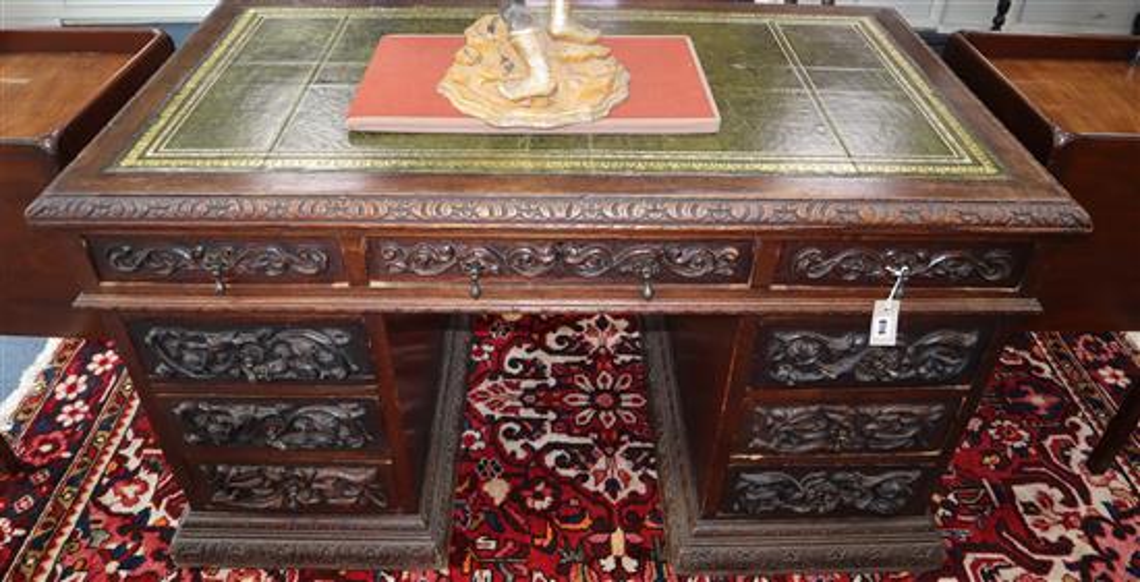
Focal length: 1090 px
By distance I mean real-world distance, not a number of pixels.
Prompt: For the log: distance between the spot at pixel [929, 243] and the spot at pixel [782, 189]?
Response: It's about 0.6 feet.

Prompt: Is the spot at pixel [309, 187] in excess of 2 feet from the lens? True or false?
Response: true

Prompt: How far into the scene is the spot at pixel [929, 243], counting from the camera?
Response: 4.1 feet or so.

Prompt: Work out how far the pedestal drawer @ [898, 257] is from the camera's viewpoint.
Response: Close to 4.1 feet.

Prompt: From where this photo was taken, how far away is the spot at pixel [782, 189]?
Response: Depth: 4.1 feet.

